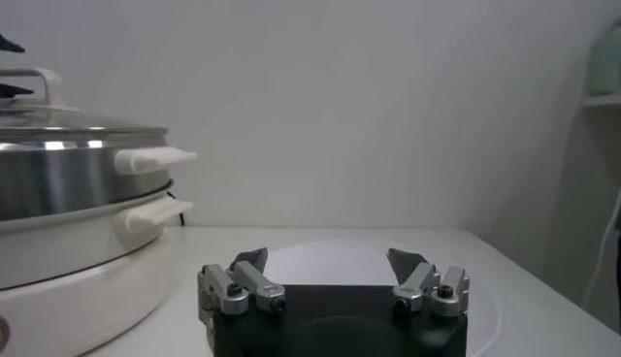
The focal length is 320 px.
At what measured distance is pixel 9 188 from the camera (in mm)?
246

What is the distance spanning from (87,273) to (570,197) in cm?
84.4

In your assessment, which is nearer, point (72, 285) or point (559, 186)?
point (72, 285)

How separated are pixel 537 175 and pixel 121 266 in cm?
75.2

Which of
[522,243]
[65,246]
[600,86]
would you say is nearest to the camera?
[65,246]

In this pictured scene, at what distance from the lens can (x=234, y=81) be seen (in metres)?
0.649

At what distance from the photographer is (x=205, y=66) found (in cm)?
64.9

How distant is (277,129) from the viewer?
2.152ft

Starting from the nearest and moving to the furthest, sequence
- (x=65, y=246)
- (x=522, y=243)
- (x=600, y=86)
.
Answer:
(x=65, y=246), (x=600, y=86), (x=522, y=243)

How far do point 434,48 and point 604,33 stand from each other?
1.063 ft

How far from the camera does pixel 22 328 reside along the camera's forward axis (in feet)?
0.856

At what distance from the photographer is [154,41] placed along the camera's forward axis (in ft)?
2.121

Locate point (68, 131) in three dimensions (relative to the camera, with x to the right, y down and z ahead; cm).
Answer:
(-21.2, -4.2, 27.2)

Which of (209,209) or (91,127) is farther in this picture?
(209,209)

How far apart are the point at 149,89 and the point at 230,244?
14.45 inches

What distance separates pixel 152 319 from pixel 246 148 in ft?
1.233

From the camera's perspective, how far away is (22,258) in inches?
10.22

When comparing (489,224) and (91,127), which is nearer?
(91,127)

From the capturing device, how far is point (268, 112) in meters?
0.651

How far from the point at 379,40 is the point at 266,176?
35.3cm

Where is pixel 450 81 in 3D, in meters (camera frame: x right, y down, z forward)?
(0.270, -0.196, 0.626)

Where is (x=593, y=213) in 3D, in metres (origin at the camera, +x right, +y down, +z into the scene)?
(0.597, 0.073, 0.674)

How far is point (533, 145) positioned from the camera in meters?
0.649
